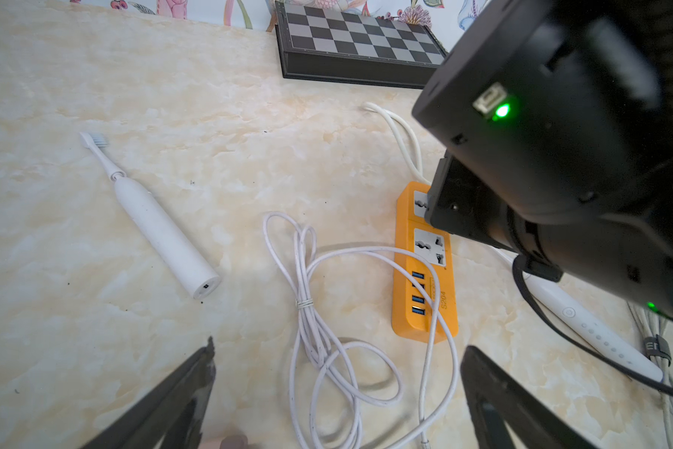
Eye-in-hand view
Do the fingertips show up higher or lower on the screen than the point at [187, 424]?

In the photo, the fingertips appear higher than the point at [187, 424].

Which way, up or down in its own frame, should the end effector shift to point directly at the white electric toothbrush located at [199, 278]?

For pointing at the white electric toothbrush located at [199, 278], the required vertical shift in the gripper's frame is down.

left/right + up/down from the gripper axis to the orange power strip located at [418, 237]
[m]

Aligning the claw with the orange power strip located at [418, 237] in the end effector's frame takes 0.080 metres to the right and 0.042 metres down.

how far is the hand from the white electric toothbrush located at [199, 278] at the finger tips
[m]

About 0.155 metres from the white electric toothbrush located at [199, 278].

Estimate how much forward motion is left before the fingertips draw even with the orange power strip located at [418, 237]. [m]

Approx. 0.156 metres.

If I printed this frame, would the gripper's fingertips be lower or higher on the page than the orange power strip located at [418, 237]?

In the frame, the gripper's fingertips appear lower than the orange power strip located at [418, 237].

